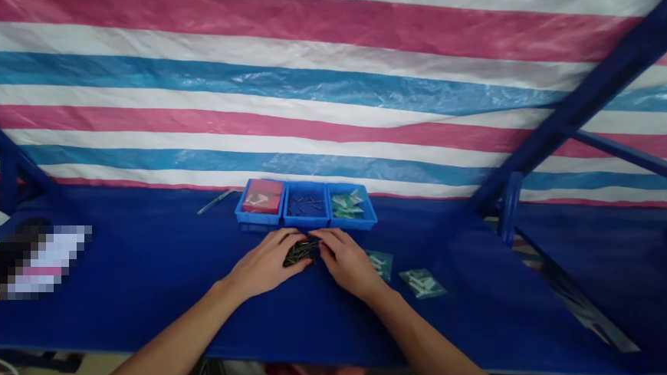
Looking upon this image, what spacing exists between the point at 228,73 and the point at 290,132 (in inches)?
8.10

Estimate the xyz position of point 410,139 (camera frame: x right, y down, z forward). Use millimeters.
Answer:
(170, -145, 571)

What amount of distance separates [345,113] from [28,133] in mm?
711

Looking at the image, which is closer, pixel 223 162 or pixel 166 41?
pixel 166 41

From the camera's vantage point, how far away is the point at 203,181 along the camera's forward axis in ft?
1.901

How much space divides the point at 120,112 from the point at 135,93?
0.067 metres

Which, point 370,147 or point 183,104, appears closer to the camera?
point 183,104

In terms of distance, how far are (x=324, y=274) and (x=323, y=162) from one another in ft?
1.038

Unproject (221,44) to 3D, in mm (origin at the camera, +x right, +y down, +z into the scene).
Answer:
(-184, -319, 340)

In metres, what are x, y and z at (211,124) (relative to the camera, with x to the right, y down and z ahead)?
(-0.278, -0.188, 0.490)

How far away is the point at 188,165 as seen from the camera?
1.795 ft

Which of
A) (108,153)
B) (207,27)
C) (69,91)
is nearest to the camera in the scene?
(207,27)

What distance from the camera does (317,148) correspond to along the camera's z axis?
56.8cm

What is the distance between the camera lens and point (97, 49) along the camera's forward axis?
320 millimetres

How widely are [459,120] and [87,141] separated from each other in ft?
2.685

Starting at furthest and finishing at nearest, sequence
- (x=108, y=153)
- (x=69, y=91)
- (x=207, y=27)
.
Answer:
(x=108, y=153) > (x=69, y=91) > (x=207, y=27)

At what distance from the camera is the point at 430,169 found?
2.068 ft

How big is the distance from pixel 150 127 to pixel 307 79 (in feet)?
1.245

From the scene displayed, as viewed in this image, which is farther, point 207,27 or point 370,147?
point 370,147

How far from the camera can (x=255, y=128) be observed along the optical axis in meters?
0.515

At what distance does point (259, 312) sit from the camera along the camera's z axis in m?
0.381

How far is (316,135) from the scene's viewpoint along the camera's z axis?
545 mm

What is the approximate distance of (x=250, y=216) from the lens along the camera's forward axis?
0.504 meters
